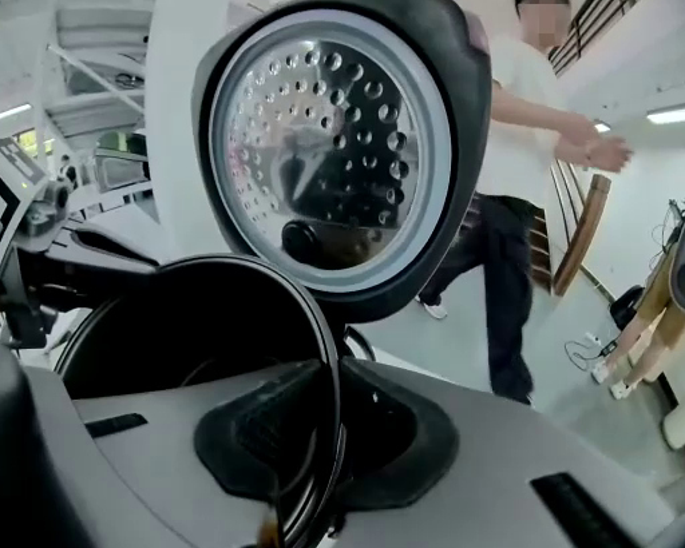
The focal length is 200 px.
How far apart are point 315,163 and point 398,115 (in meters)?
0.070

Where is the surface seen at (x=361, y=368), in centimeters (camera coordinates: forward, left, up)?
(9.8, -1.0, -4.8)

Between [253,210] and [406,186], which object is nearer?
[406,186]

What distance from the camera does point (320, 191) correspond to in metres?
0.152

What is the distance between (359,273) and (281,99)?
0.156m

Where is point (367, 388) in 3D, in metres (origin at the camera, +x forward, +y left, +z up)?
(0.087, -0.012, -0.053)

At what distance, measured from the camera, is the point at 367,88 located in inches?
3.67

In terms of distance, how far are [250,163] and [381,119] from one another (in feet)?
0.428

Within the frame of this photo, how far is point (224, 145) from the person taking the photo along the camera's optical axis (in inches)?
6.40

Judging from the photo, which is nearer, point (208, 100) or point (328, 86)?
point (328, 86)

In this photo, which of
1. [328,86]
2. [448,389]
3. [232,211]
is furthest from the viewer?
[232,211]

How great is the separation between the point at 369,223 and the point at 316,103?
0.096 meters

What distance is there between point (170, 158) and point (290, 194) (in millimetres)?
769

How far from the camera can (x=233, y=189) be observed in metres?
0.192

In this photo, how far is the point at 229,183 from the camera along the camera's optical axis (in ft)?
0.622

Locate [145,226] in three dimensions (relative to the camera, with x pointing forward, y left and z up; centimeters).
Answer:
(117.3, 158.0, 36.0)

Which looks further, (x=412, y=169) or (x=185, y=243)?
(x=185, y=243)

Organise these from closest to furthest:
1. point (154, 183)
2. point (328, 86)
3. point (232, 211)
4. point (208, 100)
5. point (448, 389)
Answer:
point (448, 389) → point (328, 86) → point (208, 100) → point (232, 211) → point (154, 183)

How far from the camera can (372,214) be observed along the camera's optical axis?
0.468ft

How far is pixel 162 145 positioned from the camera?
1.571 ft

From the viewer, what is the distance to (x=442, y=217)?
112mm

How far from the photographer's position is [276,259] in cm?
21.8

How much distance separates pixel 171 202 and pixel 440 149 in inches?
35.48
